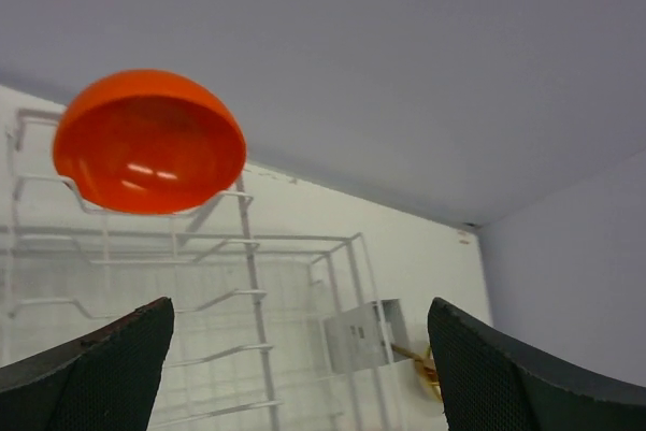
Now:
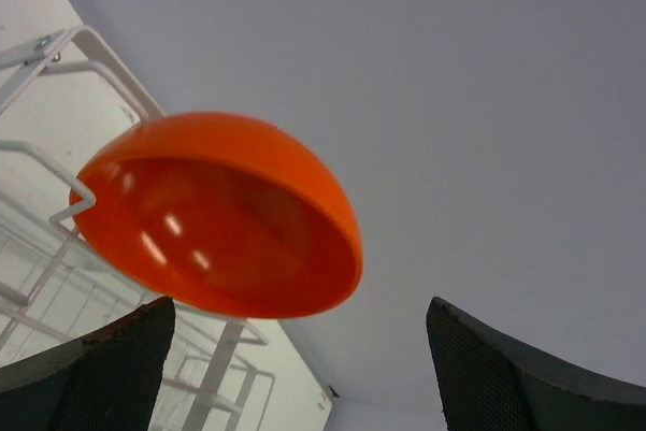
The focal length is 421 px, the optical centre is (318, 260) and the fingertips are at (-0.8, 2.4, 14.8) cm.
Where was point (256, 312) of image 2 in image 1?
[221, 185]
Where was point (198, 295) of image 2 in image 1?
[181, 198]
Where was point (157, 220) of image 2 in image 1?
[125, 170]
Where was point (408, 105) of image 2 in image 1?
out of view
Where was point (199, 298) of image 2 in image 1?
[183, 200]
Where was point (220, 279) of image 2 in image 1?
[185, 178]
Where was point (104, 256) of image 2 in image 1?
[116, 210]
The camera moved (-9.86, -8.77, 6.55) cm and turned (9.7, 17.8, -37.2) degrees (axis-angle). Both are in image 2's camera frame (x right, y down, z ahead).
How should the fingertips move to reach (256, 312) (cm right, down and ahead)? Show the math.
In image 1: (221, 185)
Lens distortion: small
Without the rotation = (221, 185) rotated by (-9.7, -17.8, 37.2) degrees = (134, 159)
Disparity in y = 159 - 312 = -153 px
Pixels from centre = 159 - 260 = -101 px
Depth = (focal length * move down - pixels from centre * move ahead) / disparity = (421 * (-8.77) - (-101) * 6.55) / (-153) = (-3692.17 - (-661.55)) / (-153) = -3030.62 / (-153) = 19.8 cm
Right of the camera = (x - centre x) * depth / focal length = (256 - 318) * 19.8 / 421 = -2.9 cm
Down from the camera = (y - centre y) * depth / focal length = (312 - 260) * 19.8 / 421 = 2.4 cm
Offset = (right, down, depth) - fingertips = (-2.9, 2.4, 19.8) - (-0.8, 2.4, 14.8) = (-2.1, 0.0, 5.0) cm
Between the fingers? no
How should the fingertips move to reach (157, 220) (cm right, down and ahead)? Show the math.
In image 1: (125, 170)
Lens distortion: small
Without the rotation = (125, 170) rotated by (-9.7, -17.8, 37.2) degrees = (53, 74)
Disparity in y = 74 - 220 = -146 px
Pixels from centre = 74 - 260 = -186 px
Depth = (focal length * move down - pixels from centre * move ahead) / disparity = (421 * (-8.77) - (-186) * 6.55) / (-146) = (-3692.17 - (-1218.3)) / (-146) = -2473.87 / (-146) = 16.9 cm
Right of the camera = (x - centre x) * depth / focal length = (157 - 318) * 16.9 / 421 = -6.5 cm
Down from the camera = (y - centre y) * depth / focal length = (220 - 260) * 16.9 / 421 = -1.6 cm
Offset = (right, down, depth) - fingertips = (-6.5, -1.6, 16.9) - (-0.8, 2.4, 14.8) = (-5.7, -4.0, 2.1) cm
Between the fingers? no
